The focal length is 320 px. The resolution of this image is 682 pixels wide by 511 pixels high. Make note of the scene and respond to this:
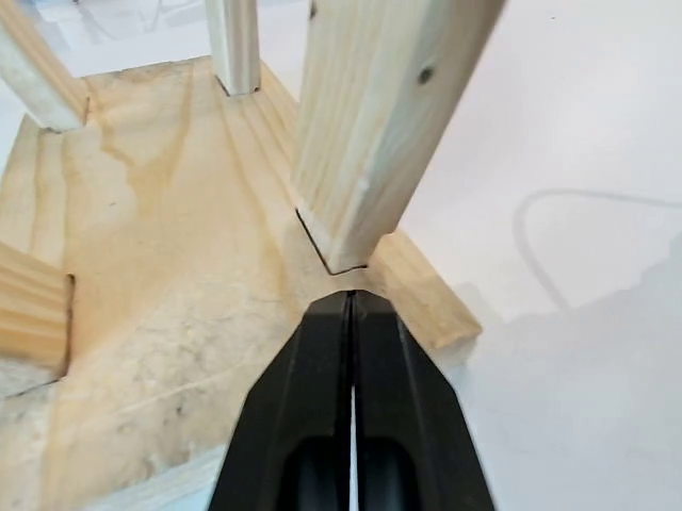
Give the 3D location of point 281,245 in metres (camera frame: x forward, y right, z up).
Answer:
(0.119, -0.024, 0.012)

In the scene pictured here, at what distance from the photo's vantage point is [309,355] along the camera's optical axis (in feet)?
0.221

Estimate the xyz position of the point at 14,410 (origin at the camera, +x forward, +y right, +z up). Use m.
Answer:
(0.086, -0.090, -0.035)

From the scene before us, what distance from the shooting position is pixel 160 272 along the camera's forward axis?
0.113m

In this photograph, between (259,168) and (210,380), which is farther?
(259,168)

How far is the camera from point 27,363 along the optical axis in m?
0.080

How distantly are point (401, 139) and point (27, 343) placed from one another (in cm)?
10.5

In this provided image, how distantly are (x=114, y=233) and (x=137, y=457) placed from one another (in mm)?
85

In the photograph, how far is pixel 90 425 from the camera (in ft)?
0.275

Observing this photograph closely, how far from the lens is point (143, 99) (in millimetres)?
179

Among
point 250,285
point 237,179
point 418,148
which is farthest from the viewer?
point 237,179

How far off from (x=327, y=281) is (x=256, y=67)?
0.144 meters

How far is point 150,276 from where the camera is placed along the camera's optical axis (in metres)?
0.112

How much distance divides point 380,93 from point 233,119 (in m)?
0.126

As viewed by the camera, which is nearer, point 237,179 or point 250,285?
point 250,285

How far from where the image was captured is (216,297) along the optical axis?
106 mm

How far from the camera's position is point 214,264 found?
0.114 metres

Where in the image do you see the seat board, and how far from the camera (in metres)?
(160, 266), 0.114 metres
